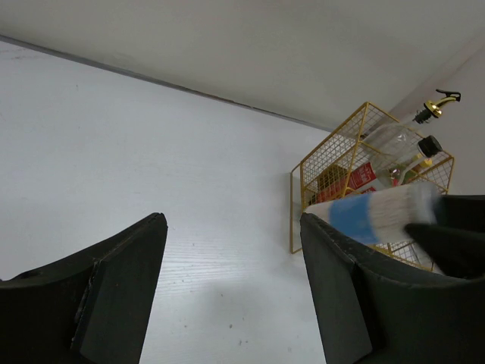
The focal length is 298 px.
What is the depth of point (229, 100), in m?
0.744
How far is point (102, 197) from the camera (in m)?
0.442
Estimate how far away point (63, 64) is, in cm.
53.0
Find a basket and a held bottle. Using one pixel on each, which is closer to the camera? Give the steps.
Basket: pixel (333, 163), depth ~ 57.6 cm
Held bottle: pixel (375, 213), depth ~ 30.2 cm
Compare the depths: 30.2 < 57.6
Answer: held bottle
